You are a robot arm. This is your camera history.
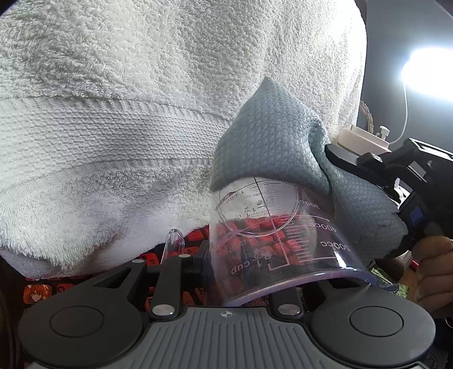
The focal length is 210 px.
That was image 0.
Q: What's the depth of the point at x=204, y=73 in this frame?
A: Approximately 161 mm
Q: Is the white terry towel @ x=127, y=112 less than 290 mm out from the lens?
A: Yes
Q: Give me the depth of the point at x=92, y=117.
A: Approximately 100 mm
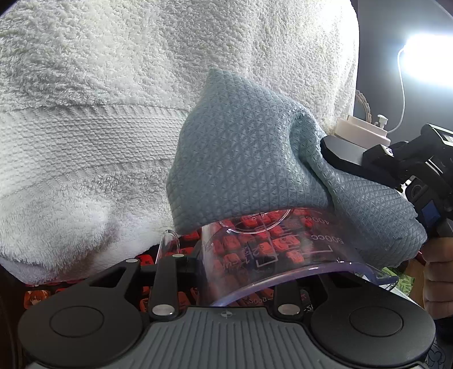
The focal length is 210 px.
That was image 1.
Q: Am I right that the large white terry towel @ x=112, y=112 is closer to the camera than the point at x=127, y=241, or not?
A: Yes
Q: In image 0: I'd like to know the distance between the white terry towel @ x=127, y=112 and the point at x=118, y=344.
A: Approximately 125 mm
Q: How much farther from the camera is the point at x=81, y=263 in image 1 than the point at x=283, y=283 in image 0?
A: 52 mm
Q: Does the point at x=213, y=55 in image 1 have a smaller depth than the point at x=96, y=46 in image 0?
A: No
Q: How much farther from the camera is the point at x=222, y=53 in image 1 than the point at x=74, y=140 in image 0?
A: 58 mm
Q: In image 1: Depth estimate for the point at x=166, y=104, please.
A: Approximately 151 mm
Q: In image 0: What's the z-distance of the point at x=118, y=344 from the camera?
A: Approximately 40 mm
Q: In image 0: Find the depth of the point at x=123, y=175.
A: Approximately 132 mm
